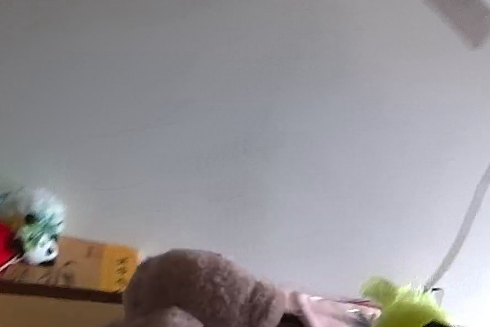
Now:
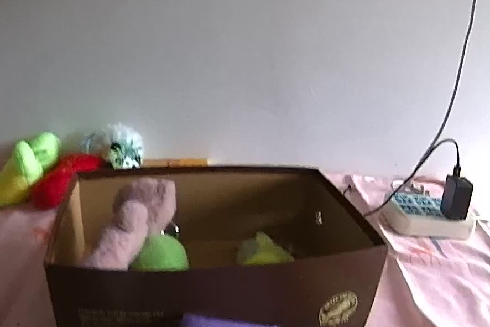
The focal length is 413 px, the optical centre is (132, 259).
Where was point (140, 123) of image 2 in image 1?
[66, 191]
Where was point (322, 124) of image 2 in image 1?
[281, 233]
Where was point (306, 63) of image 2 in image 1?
[284, 160]
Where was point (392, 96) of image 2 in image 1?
[364, 213]
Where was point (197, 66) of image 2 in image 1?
[156, 136]
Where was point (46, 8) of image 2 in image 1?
out of view
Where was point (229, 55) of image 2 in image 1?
[198, 131]
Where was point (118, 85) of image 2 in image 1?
[51, 136]
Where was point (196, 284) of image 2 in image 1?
out of view
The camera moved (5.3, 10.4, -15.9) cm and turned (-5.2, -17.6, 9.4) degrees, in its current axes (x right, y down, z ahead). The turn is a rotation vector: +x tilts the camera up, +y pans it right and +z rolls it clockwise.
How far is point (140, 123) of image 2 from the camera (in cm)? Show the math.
Same point in image 1: (66, 191)
Lens distortion: too large to triangulate
Depth by eye ≈ 75.8 cm
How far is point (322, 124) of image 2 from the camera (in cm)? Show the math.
Same point in image 1: (281, 233)
Lens distortion: too large to triangulate
Depth by eye ≈ 69.9 cm
